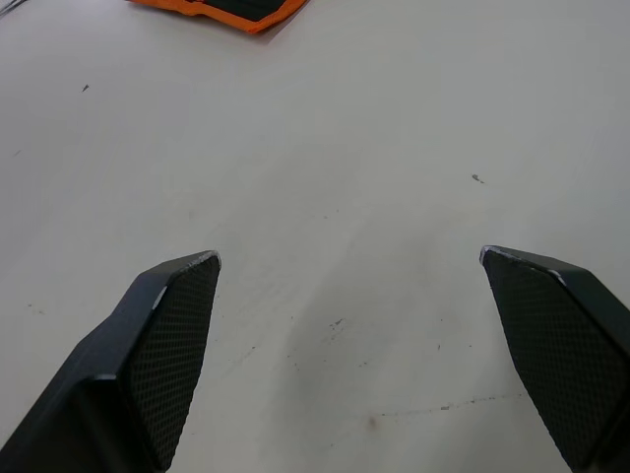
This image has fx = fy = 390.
- Quick check: how far is the point at (x=200, y=202) from the point at (x=242, y=44)? Answer in mm. Roughly is fine.
- 127 mm.
- I need to know which is nearer the camera, the point at (x=200, y=202) or the point at (x=581, y=272).
- The point at (x=581, y=272).
- From the camera's viewpoint, is the point at (x=268, y=360) closer in than the point at (x=582, y=431)?
- No.
- Estimate how far the point at (x=268, y=360) lies from the point at (x=424, y=361) in the physical scene. Answer in mm. Roughly is fine.
- 52 mm.
- For this image, determine the depth of the point at (x=424, y=361). Answer in mm. Roughly is fine.
- 121 mm.
- Where along the depth axis is the point at (x=265, y=413), counting from the camera? Answer in mm. Roughly is fine.
- 122 mm.
